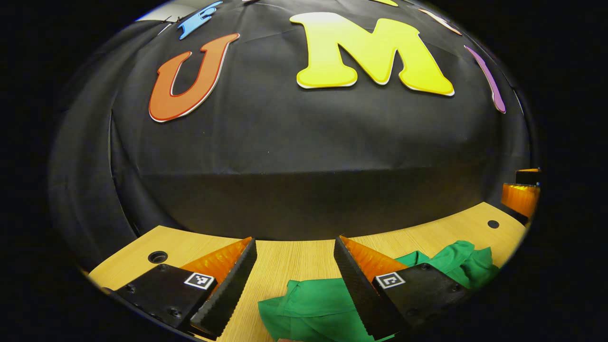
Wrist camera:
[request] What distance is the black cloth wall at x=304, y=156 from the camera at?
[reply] Close to 251 mm.
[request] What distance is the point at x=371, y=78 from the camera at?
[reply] Close to 218 mm.
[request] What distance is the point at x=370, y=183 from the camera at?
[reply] Close to 261 mm.
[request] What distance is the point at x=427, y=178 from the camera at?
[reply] Close to 252 mm.
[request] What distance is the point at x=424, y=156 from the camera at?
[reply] Close to 239 mm.
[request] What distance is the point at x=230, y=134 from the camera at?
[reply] Close to 248 mm.
